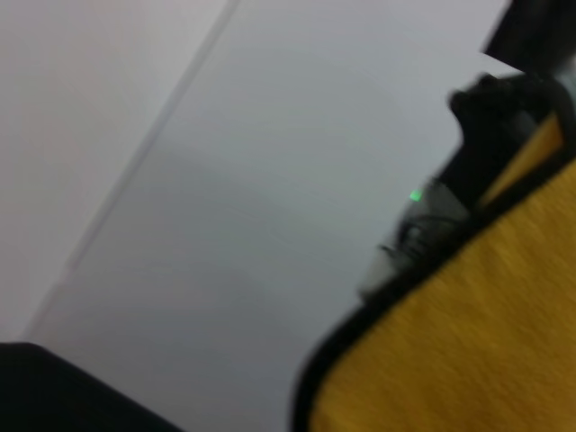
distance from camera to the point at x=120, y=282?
0.77 m

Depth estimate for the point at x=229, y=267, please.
0.79 m

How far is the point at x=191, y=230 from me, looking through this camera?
0.79 m

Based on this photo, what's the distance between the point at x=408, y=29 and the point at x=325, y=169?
0.26 m

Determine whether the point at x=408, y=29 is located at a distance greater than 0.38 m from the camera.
yes

